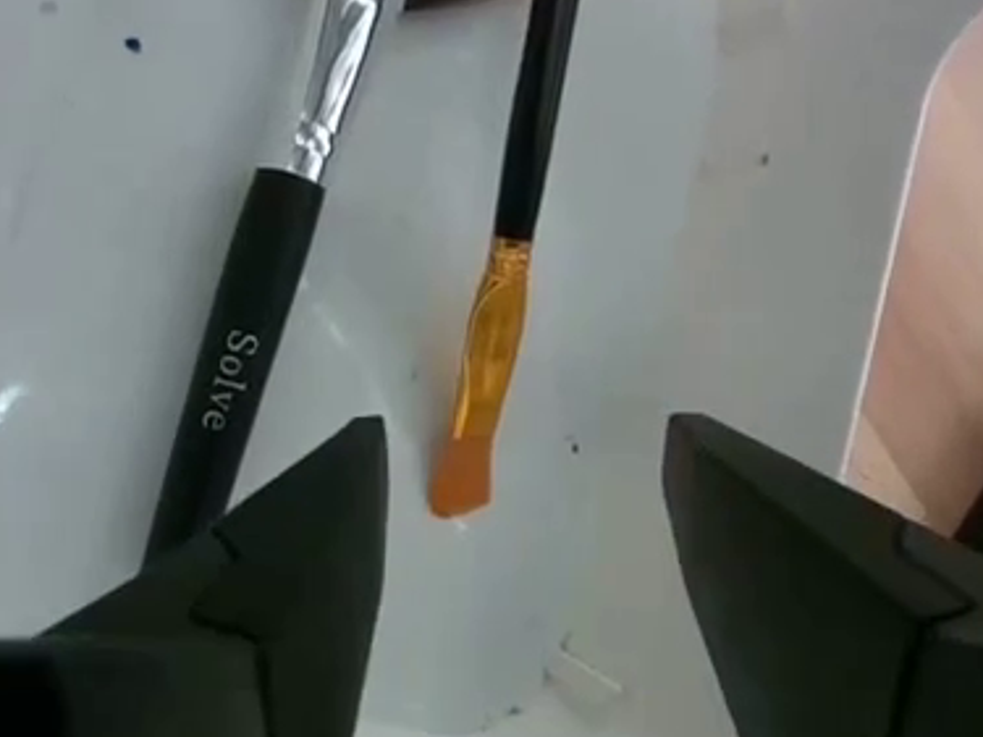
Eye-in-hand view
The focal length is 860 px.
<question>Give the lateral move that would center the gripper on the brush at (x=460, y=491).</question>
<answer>Left: 1.2 centimetres.</answer>
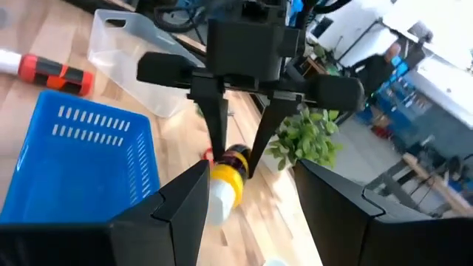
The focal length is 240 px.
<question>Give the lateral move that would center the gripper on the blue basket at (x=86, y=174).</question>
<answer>Left: 17.8 centimetres.</answer>
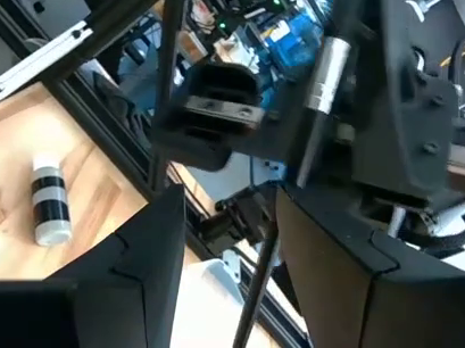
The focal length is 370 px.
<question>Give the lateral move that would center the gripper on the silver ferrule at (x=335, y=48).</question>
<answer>Right: 2.7 centimetres.</answer>
